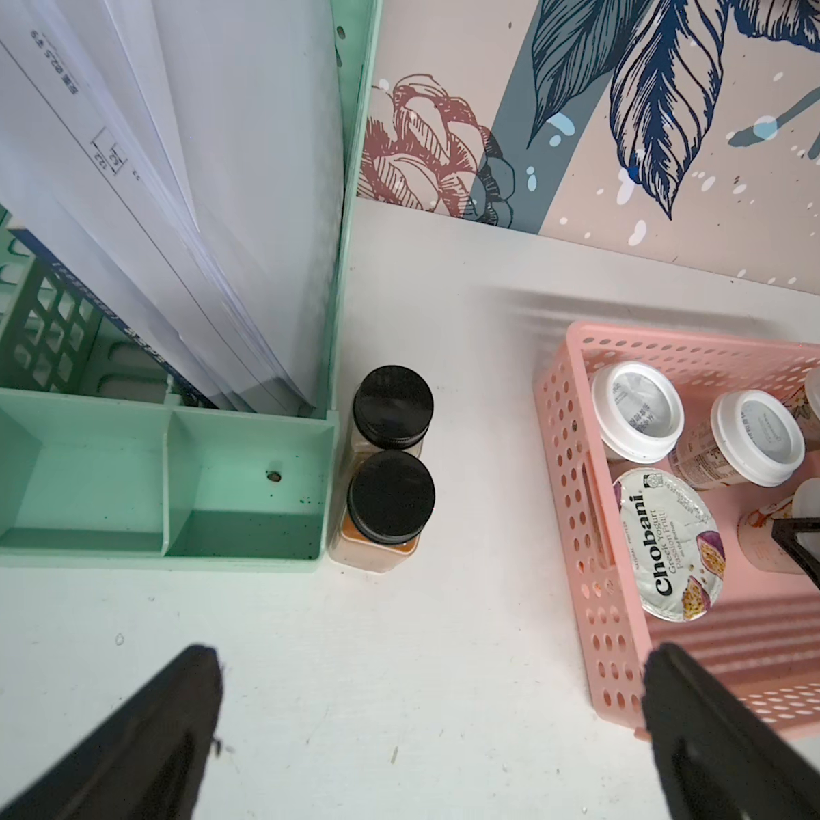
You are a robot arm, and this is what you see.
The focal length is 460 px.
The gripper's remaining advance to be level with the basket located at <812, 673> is 17 centimeters.
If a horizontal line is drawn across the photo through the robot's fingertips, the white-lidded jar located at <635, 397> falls above it.
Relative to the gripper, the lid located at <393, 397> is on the left.
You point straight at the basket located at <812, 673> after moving 30 centimeters to the right and 26 centimeters down.
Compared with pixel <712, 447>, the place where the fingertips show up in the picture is lower.
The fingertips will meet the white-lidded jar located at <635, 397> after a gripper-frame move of 15 centimeters to the right, 6 centimeters down and 24 centimeters forward.
